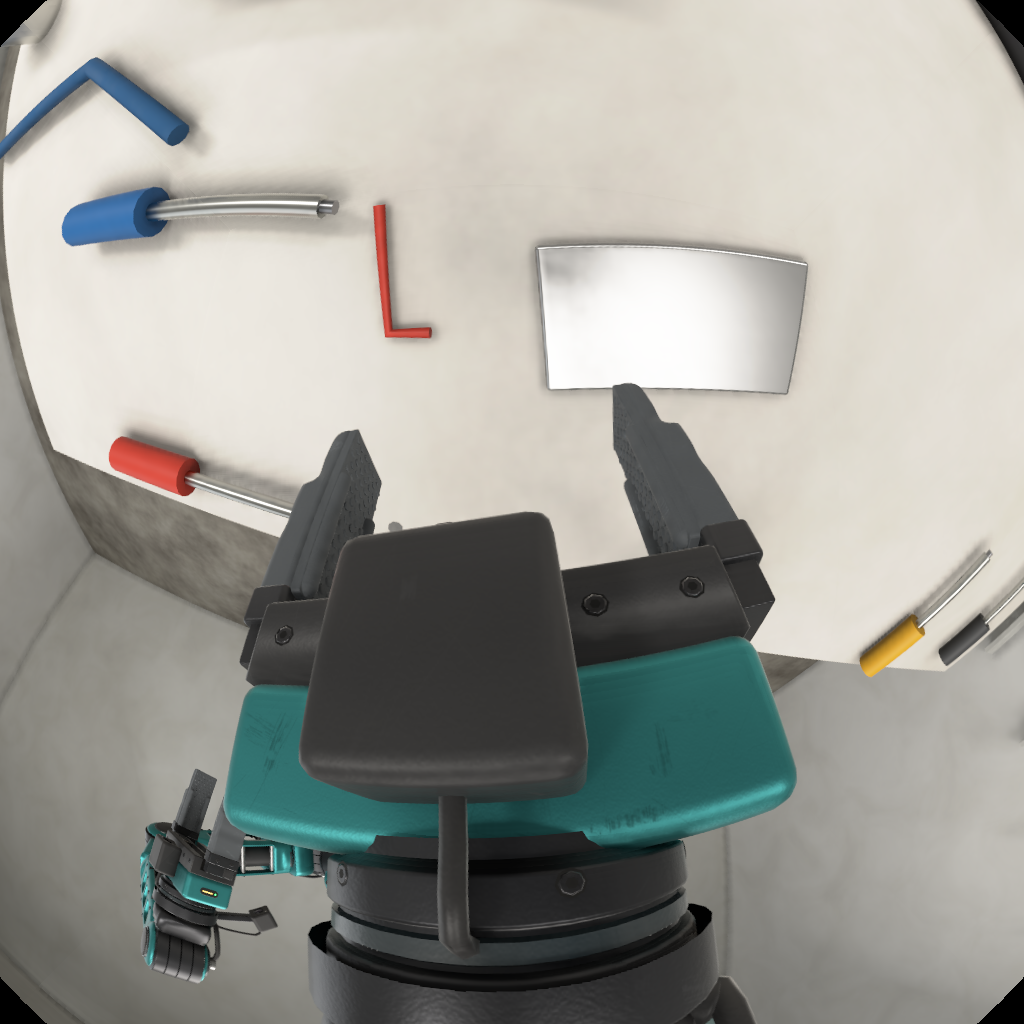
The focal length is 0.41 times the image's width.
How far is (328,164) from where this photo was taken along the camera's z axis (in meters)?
0.183

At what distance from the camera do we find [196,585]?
2.086 meters

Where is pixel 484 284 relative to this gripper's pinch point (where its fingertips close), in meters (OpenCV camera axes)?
(-0.008, -0.115, 0.082)

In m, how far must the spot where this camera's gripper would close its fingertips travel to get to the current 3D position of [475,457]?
0.174

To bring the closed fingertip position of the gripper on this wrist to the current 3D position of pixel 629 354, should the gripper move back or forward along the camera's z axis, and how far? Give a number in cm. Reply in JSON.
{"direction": "forward", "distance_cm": 9.5}

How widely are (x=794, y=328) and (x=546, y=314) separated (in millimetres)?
170

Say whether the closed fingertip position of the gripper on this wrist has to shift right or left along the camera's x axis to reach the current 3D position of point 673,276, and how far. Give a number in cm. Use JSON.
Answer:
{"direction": "right", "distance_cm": 10.7}

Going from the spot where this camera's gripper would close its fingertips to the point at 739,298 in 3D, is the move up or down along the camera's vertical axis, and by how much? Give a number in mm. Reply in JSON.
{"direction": "up", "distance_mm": 106}

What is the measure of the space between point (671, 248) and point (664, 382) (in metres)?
0.091

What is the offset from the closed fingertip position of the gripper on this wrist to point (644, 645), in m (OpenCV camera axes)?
(0.030, 0.050, -0.093)

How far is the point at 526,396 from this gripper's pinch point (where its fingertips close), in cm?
14.4

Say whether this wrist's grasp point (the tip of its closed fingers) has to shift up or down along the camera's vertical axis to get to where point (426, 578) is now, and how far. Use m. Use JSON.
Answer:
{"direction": "down", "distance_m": 0.037}

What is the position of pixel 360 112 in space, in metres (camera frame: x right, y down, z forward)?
(-0.093, -0.245, 0.159)

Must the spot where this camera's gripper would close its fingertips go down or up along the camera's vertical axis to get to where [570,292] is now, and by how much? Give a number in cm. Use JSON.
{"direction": "up", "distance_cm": 10.5}

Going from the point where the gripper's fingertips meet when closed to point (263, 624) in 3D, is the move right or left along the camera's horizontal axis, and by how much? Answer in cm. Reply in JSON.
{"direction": "left", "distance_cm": 4.4}

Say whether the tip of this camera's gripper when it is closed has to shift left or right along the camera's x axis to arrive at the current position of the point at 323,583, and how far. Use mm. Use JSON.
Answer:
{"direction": "left", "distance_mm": 44}

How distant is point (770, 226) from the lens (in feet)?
0.598

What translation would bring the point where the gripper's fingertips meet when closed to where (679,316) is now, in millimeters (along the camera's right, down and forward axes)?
(114, -94, 73)

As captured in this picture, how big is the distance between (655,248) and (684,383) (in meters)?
0.094

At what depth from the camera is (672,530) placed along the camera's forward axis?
9.3 centimetres
